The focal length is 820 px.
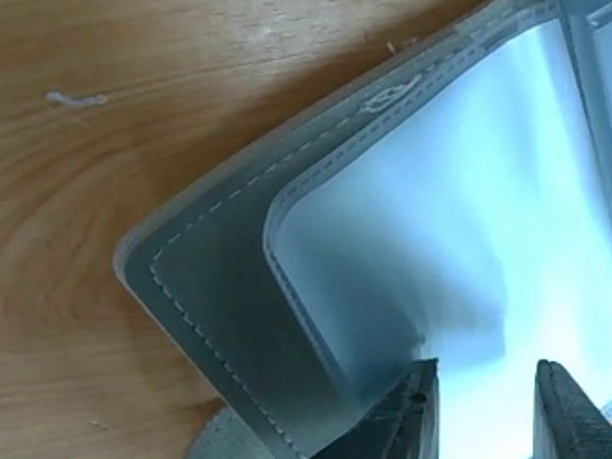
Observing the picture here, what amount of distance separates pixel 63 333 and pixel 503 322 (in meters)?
0.070

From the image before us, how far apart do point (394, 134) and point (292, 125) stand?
0.014 m

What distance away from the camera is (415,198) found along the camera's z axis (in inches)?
4.87

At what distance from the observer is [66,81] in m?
0.114

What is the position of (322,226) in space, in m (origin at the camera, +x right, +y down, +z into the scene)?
(0.003, 0.000, 0.120)

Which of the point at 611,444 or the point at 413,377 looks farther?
the point at 413,377

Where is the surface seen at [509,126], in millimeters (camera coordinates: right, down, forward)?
(31, -16, 124)

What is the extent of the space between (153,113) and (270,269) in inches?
1.04

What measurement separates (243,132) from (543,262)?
0.055 m

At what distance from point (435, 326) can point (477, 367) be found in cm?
1.5

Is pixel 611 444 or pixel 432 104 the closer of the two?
pixel 611 444

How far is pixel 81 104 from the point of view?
0.115m

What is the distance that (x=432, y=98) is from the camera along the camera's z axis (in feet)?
0.387

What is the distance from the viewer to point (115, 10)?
11.2cm

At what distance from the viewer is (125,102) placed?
11.7 centimetres

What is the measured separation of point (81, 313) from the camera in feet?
0.417

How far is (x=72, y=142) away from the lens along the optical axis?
117 mm

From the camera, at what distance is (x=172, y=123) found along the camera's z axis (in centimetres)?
12.0

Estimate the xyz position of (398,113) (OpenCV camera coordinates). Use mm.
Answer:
(13, -17, 118)

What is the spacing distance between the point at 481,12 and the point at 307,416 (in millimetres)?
69
